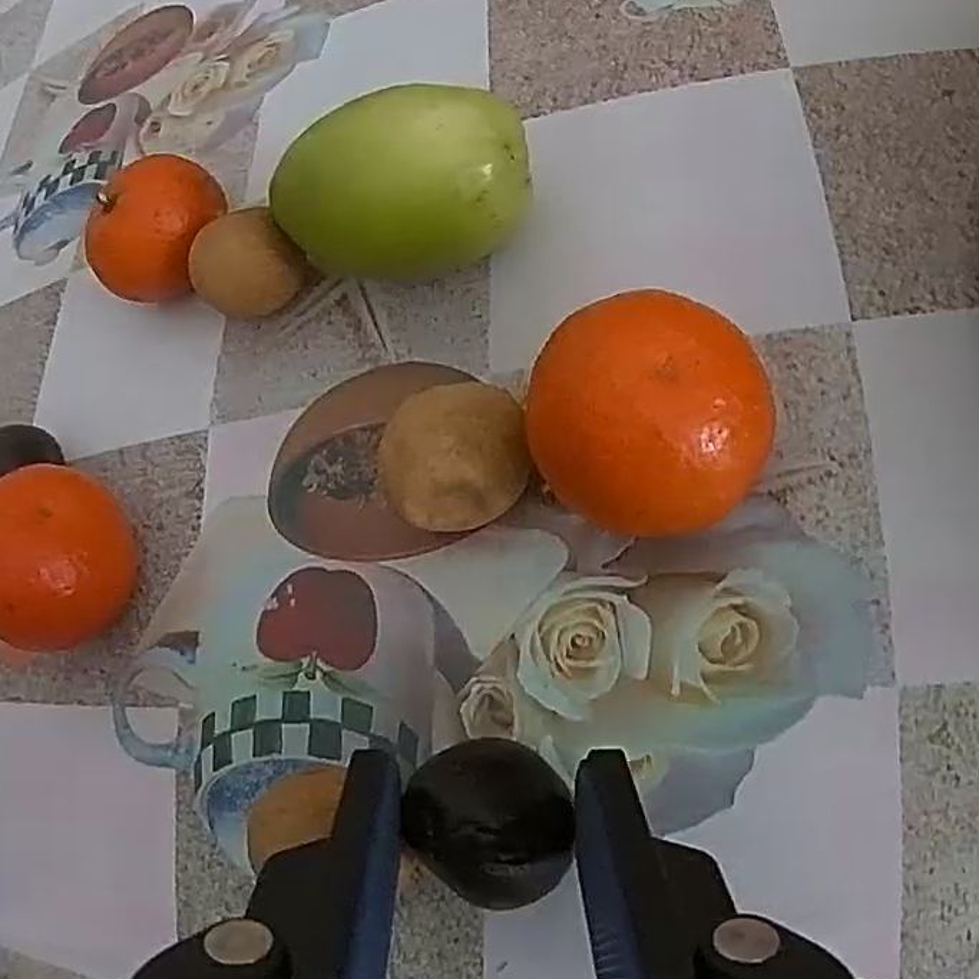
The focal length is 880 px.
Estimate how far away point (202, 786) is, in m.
0.164
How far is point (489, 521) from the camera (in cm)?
14.7
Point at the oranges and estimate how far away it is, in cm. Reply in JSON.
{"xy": [648, 410], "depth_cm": 11.6}
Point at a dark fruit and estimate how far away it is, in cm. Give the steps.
Position in the image: (489, 822)
Edges: (430, 759), (556, 884)
Size in the image = sqrt((556 - 430)^2 + (884 - 759)^2) = 177 px
Real size ≈ 2.6 cm
Distance from the camera = focal length * real size / size in the image = 880 * 2.6 / 177 = 12.9 cm
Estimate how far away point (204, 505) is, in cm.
18.3
